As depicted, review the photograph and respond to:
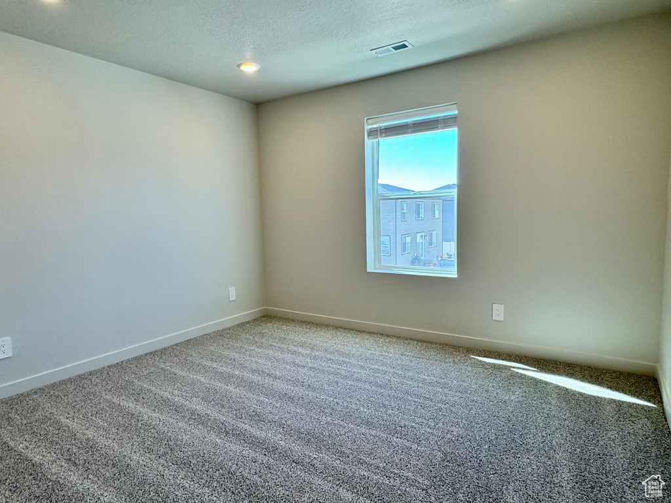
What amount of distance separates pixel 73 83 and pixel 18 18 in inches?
21.2

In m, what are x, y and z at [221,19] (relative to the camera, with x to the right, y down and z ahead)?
(-0.67, -1.37, 2.40)

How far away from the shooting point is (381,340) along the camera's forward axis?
11.5 ft

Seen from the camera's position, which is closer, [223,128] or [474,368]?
[474,368]

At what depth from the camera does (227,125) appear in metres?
3.97

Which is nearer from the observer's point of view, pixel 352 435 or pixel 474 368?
pixel 352 435

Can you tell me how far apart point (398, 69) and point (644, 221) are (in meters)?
2.08

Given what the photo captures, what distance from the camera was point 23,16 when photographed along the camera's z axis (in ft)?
7.52

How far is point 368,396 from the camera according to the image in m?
2.46

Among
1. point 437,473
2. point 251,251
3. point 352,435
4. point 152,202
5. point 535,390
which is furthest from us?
point 251,251

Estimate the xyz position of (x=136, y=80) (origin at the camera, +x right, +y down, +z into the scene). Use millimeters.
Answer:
(-1563, -1341, 3199)

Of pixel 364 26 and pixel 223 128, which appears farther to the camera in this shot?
pixel 223 128

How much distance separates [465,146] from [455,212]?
1.70 feet

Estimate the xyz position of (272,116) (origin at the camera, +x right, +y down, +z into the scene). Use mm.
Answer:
(-648, -1386, 4172)

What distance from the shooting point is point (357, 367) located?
2.93 m

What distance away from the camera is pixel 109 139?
9.96 feet

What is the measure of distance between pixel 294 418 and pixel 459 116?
2475mm

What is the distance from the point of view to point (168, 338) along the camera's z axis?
3.48m

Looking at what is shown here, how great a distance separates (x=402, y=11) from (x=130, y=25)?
5.30 ft

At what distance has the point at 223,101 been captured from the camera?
3.92 meters

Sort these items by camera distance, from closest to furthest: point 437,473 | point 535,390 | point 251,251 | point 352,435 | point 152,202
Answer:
1. point 437,473
2. point 352,435
3. point 535,390
4. point 152,202
5. point 251,251

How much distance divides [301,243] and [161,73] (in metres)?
1.91

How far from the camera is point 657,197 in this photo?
8.21 ft
